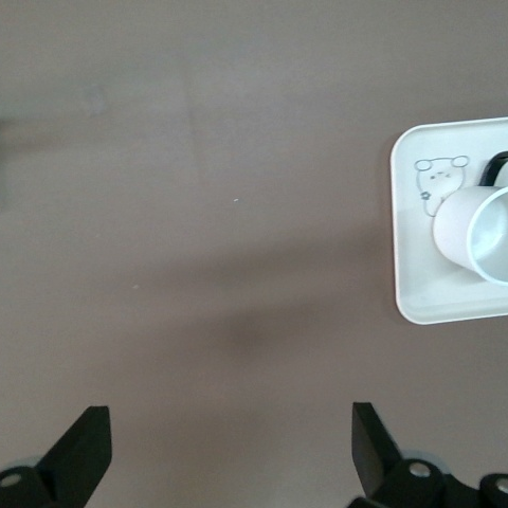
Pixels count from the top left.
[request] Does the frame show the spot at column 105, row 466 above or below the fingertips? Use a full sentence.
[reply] The spot at column 105, row 466 appears below the fingertips in the frame.
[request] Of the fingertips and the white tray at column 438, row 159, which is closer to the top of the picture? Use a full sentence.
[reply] The white tray at column 438, row 159 is nearer the top of the picture than the fingertips.
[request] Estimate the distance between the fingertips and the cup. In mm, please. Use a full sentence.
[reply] From the end effector fingertips to the cup it is 424 millimeters.
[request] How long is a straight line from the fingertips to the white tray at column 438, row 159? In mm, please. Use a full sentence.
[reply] The gap between the jaw tips and the white tray is about 382 millimeters.
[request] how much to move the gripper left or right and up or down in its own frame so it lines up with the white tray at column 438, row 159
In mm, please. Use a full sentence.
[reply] Aligning the claw with the white tray at column 438, row 159 in the gripper frame takes 203 millimeters right and 144 millimeters up.
